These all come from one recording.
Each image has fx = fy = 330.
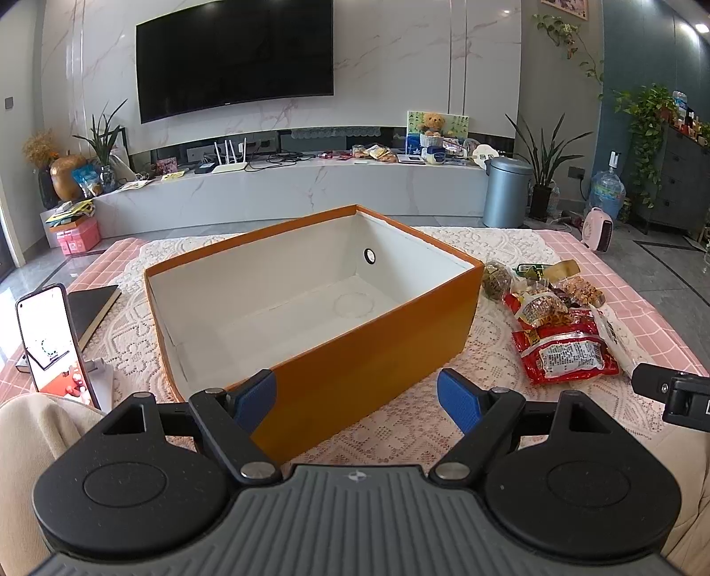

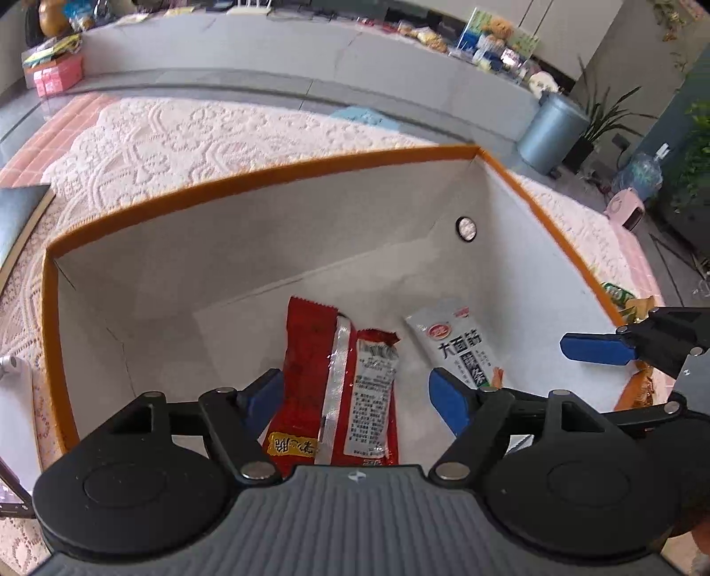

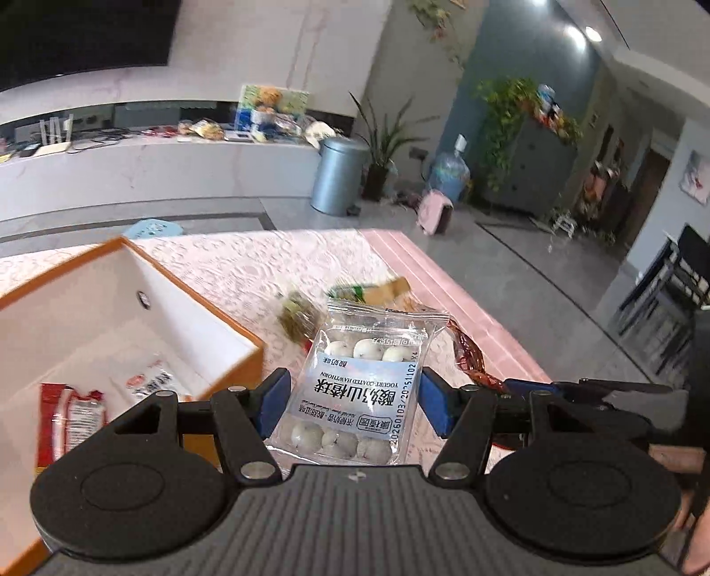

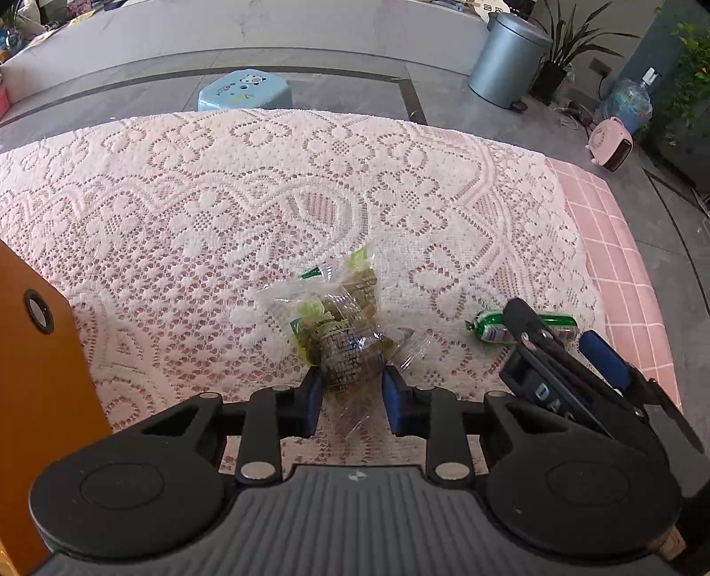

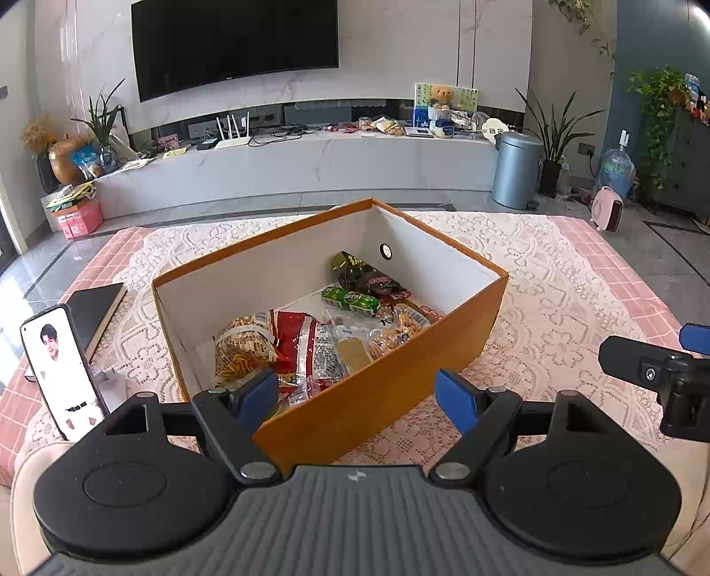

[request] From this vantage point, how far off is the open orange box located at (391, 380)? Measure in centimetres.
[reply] About 24.4cm from the camera.
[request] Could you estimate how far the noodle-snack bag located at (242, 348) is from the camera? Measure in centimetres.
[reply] It's roughly 31.0cm from the lens.
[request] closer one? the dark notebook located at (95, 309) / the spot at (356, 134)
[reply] The nearer one is the dark notebook located at (95, 309).
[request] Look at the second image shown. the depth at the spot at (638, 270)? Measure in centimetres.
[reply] Somewhere near 45.3cm.
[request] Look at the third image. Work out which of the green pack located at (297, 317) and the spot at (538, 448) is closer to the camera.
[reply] Looks like the spot at (538, 448).
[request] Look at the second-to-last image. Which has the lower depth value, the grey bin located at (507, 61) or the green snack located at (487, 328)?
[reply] Pretty sure it's the green snack.
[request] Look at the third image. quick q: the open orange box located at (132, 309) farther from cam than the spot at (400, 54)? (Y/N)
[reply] N
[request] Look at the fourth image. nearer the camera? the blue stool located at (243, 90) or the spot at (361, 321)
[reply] The spot at (361, 321), I think.
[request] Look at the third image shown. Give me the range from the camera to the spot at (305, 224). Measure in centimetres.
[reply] Its depth is about 161.2cm.
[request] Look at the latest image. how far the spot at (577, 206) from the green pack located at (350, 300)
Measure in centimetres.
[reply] Estimated: 208.1cm.
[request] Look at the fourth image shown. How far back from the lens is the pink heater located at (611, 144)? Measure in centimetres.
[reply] It's roughly 102.6cm from the lens.
